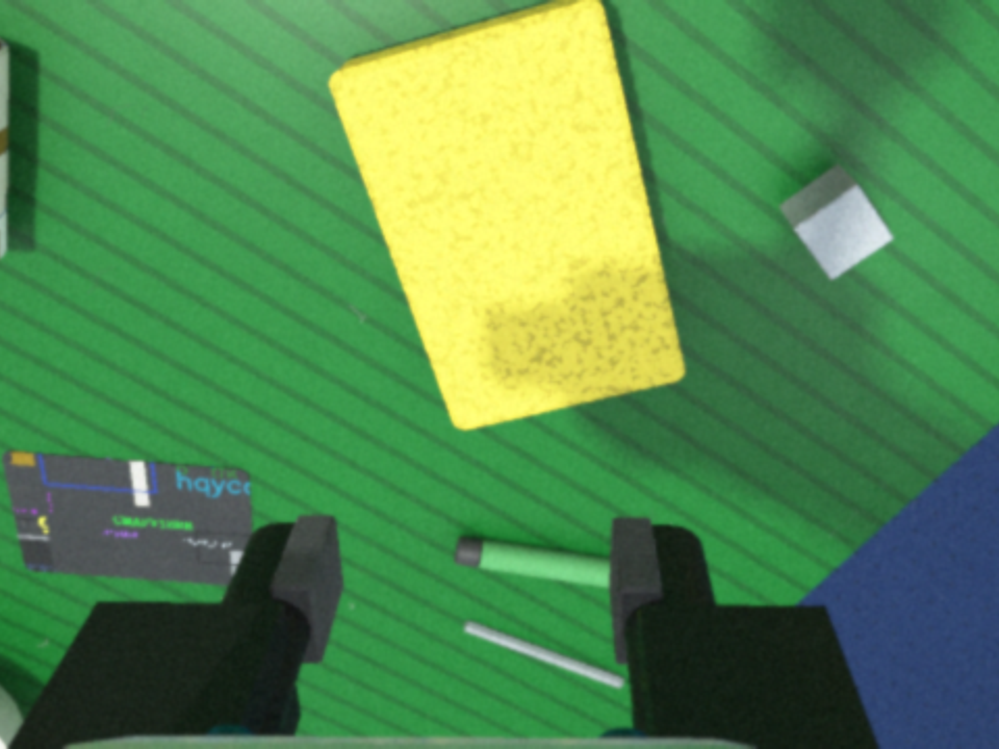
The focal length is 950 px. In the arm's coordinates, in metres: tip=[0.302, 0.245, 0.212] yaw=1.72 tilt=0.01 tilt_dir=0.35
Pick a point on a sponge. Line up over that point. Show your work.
Sponge: pixel (515, 209)
Where the gripper would land: (507, 221)
Error right in the picture ≈ 0.002 m
Error up in the picture ≈ 0.003 m
Picture right, in the arm's axes = (cos(yaw), sin(yaw)) = (cos(1.72), sin(1.72)) = (-0.149, 0.989)
Picture up, in the arm's axes = (-sin(yaw), cos(yaw)) = (-0.989, -0.149)
Move = error right * picture right + error up * picture up = 0.002 * (-0.149, 0.989) + 0.003 * (-0.989, -0.149) = (-0.003, 0.002) m
Target = tip + move = (0.302, 0.245) + (-0.003, 0.002) = (0.299, 0.247) m
Length of the move = sqrt((-0.003)^2 + 0.002^2) = 0.004 m
Lined up to begin with (within 0.02 m)? 0.004 < 0.02, so yes
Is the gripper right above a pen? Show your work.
Pen: pixel (531, 560)
Where the gripper would land: (507, 221)
Error right in the picture ≈ 0.007 m
Error up in the picture ≈ -0.136 m
Picture right, in the arm's axes = (cos(yaw), sin(yaw)) = (cos(1.72), sin(1.72)) = (-0.149, 0.989)
Picture up, in the arm's axes = (-sin(yaw), cos(yaw)) = (-0.989, -0.149)
Move = error right * picture right + error up * picture up = 0.007 * (-0.149, 0.989) + (-0.136) * (-0.989, -0.149) = (0.133, 0.027) m
Target = tip + move = (0.302, 0.245) + (0.133, 0.027) = (0.435, 0.272) m
Length of the move = sqrt(0.133^2 + 0.027^2) = 0.136 m
Lined up (within 0.02 m)? 0.136 >= 0.02, so no
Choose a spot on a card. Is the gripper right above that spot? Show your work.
Card: pixel (130, 517)
Where the gripper would land: (507, 221)
Error right in the picture ≈ -0.140 m
Error up in the picture ≈ -0.123 m
Picture right, in the arm's axes = (cos(yaw), sin(yaw)) = (cos(1.72), sin(1.72)) = (-0.149, 0.989)
Picture up, in the arm's axes = (-sin(yaw), cos(yaw)) = (-0.989, -0.149)
Move = error right * picture right + error up * picture up = -0.140 * (-0.149, 0.989) + (-0.123) * (-0.989, -0.149) = (0.143, -0.120) m
Target = tip + move = (0.302, 0.245) + (0.143, -0.120) = (0.445, 0.125) m
Length of the move = sqrt(0.143^2 + (-0.120)^2) = 0.187 m
Lined up (within 0.02 m)? 0.187 >= 0.02, so no
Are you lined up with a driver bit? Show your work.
Driver bit: pixel (544, 654)
Where the gripper would land: (507, 221)
Error right in the picture ≈ 0.011 m
Error up in the picture ≈ -0.187 m
Picture right, in the arm's axes = (cos(yaw), sin(yaw)) = (cos(1.72), sin(1.72)) = (-0.149, 0.989)
Picture up, in the arm's axes = (-sin(yaw), cos(yaw)) = (-0.989, -0.149)
Move = error right * picture right + error up * picture up = 0.011 * (-0.149, 0.989) + (-0.187) * (-0.989, -0.149) = (0.183, 0.039) m
Target = tip + move = (0.302, 0.245) + (0.183, 0.039) = (0.485, 0.284) m
Length of the move = sqrt(0.183^2 + 0.039^2) = 0.187 m
Lined up (within 0.02 m)? 0.187 >= 0.02, so no
